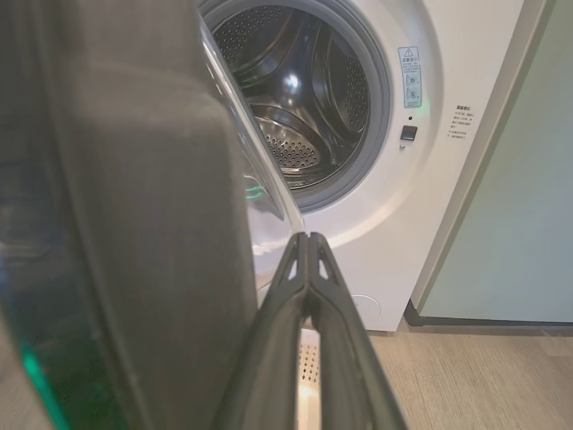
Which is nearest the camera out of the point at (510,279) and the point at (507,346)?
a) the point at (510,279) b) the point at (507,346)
a) the point at (510,279)
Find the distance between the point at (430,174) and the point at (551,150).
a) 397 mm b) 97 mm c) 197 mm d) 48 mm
c) 197 mm
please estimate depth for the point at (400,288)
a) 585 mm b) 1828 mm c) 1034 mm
a) 585 mm
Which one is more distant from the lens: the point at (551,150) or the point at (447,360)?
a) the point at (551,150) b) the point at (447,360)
b) the point at (447,360)
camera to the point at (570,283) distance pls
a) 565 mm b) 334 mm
a) 565 mm
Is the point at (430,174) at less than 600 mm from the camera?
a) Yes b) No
a) Yes
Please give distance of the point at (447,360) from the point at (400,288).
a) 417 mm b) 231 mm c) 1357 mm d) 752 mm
b) 231 mm
